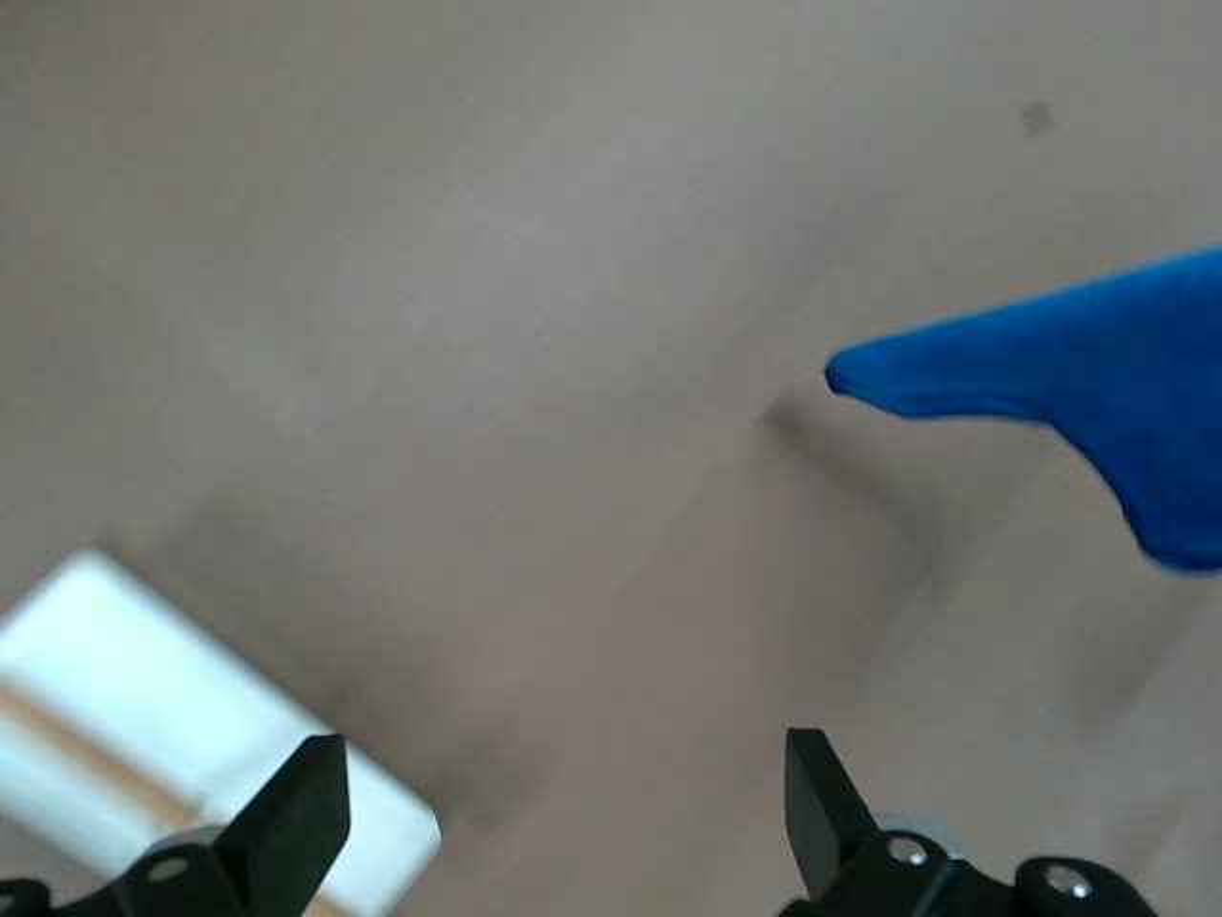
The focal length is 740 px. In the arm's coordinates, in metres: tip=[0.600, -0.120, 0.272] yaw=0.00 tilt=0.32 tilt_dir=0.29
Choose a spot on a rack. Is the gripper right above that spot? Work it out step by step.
Rack: at (115, 669)
Spot straight below the gripper: (456, 578)
Gap right in the image ≈ -0.173 m
Gap up in the image ≈ -0.035 m
Image right, in the arm's axes = (cos(yaw), sin(yaw)) = (cos(0.00), sin(0.00)) = (1.000, 0.000)
Image up, in the arm's axes = (-sin(yaw), cos(yaw)) = (0.000, 1.000)
Move = gap right × image right + gap up × image up = -0.173 × (1.000, 0.000) + (-0.035) × (0.000, 1.000) = (-0.173, -0.035) m
Goal = tip + move = (0.600, -0.120) + (-0.173, -0.035) = (0.427, -0.155) m
Length of the move = √((-0.173)² + (-0.035)²) = 0.177 m
Lined up (within 0.02 m)? 0.177 ≥ 0.02, so no
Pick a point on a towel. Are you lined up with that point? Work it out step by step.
Towel: at (1089, 383)
Spot straight below the gripper: (456, 578)
Gap right in the image ≈ 0.279 m
Gap up in the image ≈ 0.097 m
Image right, in the arm's axes = (cos(yaw), sin(yaw)) = (cos(0.00), sin(0.00)) = (1.000, 0.000)
Image up, in the arm's axes = (-sin(yaw), cos(yaw)) = (0.000, 1.000)
Move = gap right × image right + gap up × image up = 0.279 × (1.000, 0.000) + 0.097 × (0.000, 1.000) = (0.279, 0.097) m
Goal = tip + move = (0.600, -0.120) + (0.279, 0.097) = (0.879, -0.023) m
Length of the move = √(0.279² + 0.097²) = 0.295 m
Lined up (within 0.02 m)? 0.295 ≥ 0.02, so no
